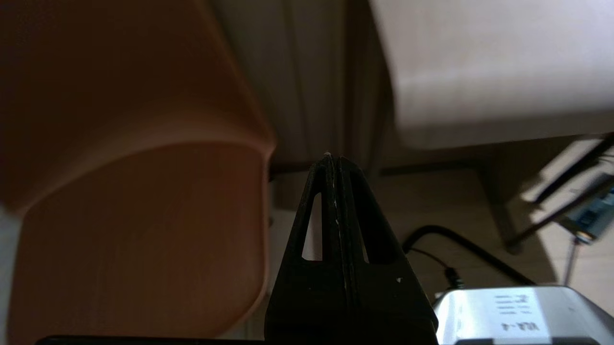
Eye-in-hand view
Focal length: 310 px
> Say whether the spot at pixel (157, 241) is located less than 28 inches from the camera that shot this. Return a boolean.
true
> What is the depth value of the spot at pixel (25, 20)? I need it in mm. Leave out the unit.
444
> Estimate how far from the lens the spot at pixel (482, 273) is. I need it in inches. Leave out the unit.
37
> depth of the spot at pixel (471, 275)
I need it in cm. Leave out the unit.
94
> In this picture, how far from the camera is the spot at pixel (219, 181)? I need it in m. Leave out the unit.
0.61
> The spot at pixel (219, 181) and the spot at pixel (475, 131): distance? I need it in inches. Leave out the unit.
18
